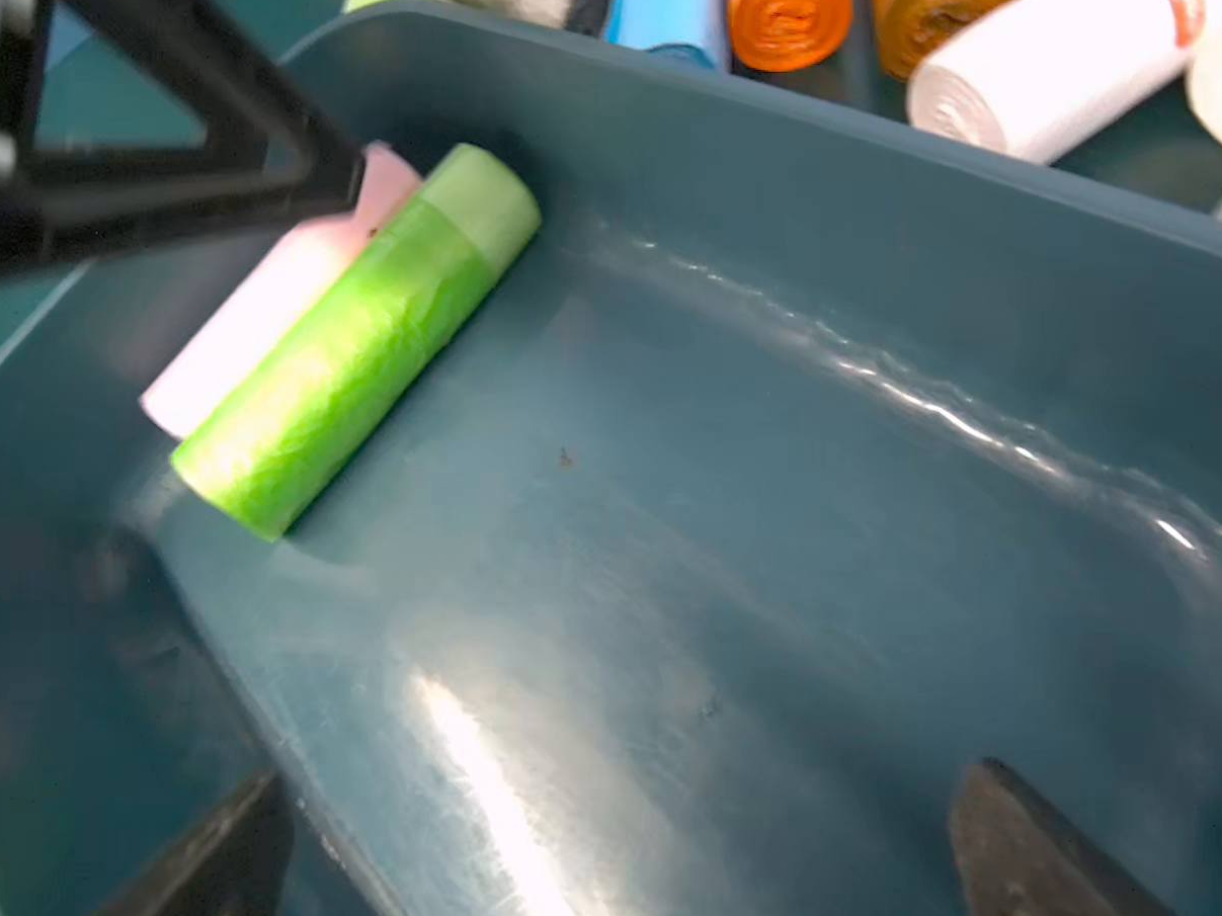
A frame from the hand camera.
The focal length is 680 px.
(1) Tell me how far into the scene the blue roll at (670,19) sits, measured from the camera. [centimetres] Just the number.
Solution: 25.7
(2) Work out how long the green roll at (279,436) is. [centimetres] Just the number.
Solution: 14.8
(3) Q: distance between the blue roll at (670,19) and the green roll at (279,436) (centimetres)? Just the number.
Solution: 20.1
